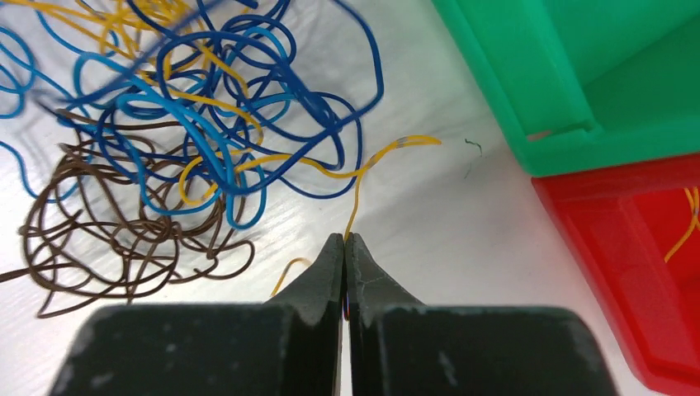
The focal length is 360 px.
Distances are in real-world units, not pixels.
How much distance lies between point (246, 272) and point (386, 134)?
97 millimetres

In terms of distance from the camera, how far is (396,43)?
0.483ft

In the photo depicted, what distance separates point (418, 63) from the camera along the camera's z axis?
14.9cm

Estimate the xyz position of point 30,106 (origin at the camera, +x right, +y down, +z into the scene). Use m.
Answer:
(-0.139, -0.041, 0.155)

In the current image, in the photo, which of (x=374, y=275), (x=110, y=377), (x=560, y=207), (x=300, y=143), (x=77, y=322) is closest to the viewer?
(x=110, y=377)

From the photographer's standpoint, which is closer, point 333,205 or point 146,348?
point 146,348

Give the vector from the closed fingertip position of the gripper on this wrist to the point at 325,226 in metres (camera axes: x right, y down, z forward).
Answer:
(-0.009, -0.004, 0.022)

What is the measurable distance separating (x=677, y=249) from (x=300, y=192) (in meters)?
0.181

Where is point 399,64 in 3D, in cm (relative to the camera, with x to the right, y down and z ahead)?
(2.1, -5.7, 15.0)

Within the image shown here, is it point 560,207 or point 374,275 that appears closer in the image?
point 374,275

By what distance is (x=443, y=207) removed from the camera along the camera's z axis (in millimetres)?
168

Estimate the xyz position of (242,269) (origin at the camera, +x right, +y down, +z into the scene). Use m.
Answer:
(-0.053, 0.035, 0.177)

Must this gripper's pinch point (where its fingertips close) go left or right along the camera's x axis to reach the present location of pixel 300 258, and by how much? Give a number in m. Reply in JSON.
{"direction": "left", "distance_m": 0.022}

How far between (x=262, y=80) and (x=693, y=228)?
0.675 feet

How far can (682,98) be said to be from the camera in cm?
10.0

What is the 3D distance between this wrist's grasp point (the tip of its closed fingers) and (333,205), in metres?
0.024

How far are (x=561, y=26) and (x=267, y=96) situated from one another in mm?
124

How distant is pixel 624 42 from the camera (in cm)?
14.4

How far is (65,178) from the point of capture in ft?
0.507

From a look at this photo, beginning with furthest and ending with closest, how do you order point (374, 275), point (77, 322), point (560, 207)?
point (77, 322) → point (560, 207) → point (374, 275)

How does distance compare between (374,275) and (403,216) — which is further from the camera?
(403,216)

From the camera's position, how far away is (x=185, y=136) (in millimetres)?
157

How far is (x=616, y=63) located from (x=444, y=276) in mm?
119

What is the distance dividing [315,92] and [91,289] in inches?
6.03

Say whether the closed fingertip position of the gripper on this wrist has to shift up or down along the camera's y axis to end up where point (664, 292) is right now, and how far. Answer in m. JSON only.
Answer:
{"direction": "down", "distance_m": 0.018}

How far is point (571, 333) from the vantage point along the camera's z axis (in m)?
0.032

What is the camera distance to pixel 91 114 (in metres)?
0.155
